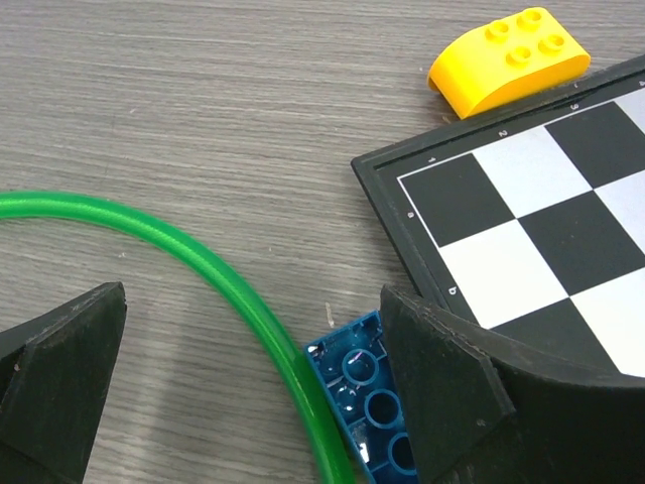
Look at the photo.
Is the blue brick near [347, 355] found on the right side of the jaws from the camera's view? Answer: yes
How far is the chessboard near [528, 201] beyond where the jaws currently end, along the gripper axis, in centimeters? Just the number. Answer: 4.6
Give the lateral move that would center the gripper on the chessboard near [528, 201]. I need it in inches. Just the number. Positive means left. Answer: -4.5
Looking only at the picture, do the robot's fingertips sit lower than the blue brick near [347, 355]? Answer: no
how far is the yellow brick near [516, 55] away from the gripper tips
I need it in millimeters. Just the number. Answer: 157
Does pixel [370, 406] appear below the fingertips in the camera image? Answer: yes
